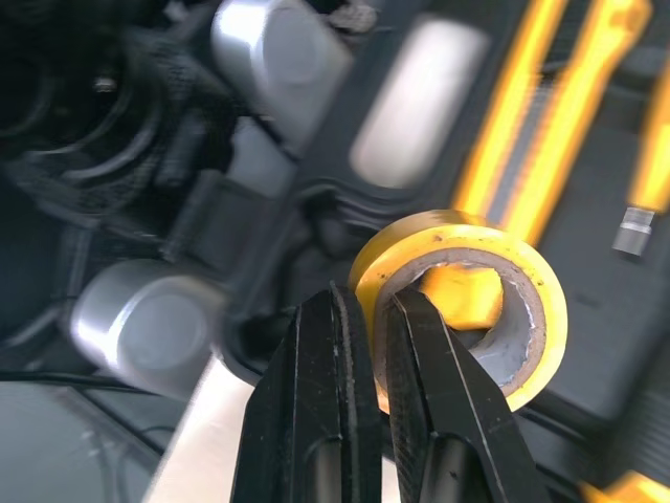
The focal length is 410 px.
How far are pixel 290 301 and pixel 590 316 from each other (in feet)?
0.308

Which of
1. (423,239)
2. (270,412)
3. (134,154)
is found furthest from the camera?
(134,154)

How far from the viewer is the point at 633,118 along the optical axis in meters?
0.138

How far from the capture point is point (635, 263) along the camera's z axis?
0.126m

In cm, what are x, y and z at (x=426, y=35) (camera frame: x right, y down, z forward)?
(3.5, -8.1, 15.4)

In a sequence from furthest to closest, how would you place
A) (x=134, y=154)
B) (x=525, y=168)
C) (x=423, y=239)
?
(x=134, y=154)
(x=525, y=168)
(x=423, y=239)

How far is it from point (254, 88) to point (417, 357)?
290mm

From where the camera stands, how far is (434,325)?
2.90 inches

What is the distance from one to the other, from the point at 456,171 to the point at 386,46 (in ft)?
0.181

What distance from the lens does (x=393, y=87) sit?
0.500 ft

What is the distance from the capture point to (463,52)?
15.0cm

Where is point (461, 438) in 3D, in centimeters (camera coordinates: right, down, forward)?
(1.8, 2.6, 5.7)

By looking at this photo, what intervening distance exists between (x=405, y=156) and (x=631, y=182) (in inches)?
2.90

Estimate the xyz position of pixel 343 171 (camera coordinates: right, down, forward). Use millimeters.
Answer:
(4, -28, 145)

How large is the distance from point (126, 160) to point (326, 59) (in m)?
0.190

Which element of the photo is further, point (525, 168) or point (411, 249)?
point (525, 168)

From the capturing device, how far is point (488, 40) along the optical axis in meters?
0.150

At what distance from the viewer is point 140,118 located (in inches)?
8.64

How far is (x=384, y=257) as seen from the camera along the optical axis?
0.085 metres

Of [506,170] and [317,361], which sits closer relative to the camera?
[317,361]

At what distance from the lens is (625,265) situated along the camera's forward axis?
12.6 cm

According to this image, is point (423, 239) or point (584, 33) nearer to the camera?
point (423, 239)
